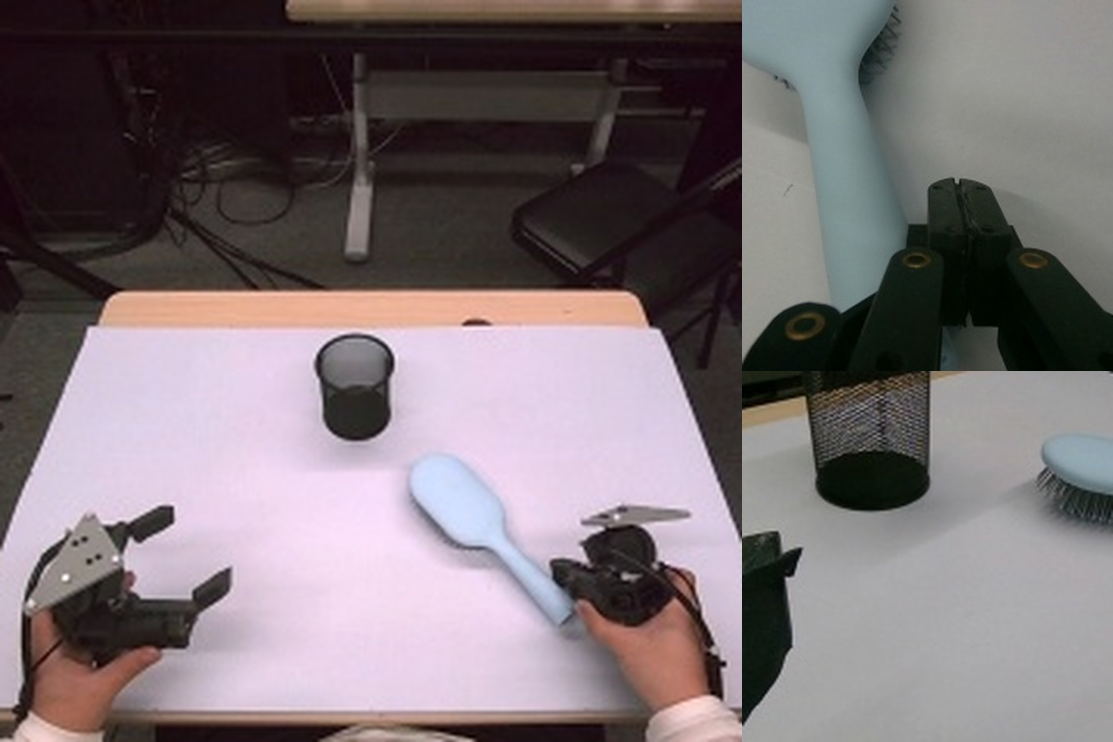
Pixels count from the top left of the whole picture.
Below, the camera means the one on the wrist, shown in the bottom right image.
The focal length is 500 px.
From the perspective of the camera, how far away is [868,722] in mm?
210

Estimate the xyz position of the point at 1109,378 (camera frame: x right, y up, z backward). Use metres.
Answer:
(0.232, 0.226, -0.609)

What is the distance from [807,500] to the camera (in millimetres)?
356

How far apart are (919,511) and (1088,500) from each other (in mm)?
120

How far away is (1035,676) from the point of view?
0.229m

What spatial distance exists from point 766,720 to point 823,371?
0.630ft

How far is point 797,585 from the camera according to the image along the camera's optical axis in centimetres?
28.3

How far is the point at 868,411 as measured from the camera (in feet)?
1.000

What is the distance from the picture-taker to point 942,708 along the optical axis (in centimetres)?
21.5

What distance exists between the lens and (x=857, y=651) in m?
0.243

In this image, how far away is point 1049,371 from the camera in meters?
0.625

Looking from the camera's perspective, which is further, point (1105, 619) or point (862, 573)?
point (862, 573)

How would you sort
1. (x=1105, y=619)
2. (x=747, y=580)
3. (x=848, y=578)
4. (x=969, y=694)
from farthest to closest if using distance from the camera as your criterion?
(x=848, y=578) → (x=1105, y=619) → (x=969, y=694) → (x=747, y=580)

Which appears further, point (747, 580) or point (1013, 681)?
point (1013, 681)

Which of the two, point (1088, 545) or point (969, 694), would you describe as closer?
point (969, 694)

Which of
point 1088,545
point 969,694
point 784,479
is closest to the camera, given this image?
point 969,694

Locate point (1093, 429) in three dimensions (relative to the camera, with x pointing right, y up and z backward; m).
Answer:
(0.163, 0.125, -0.474)

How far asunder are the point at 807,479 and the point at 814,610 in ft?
0.476

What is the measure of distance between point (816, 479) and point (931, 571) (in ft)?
0.405

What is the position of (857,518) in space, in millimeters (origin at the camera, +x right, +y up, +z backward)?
(-45, 25, -337)

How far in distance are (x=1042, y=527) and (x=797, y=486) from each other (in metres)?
0.178

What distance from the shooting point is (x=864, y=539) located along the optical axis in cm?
31.8

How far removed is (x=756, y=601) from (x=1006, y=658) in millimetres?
174
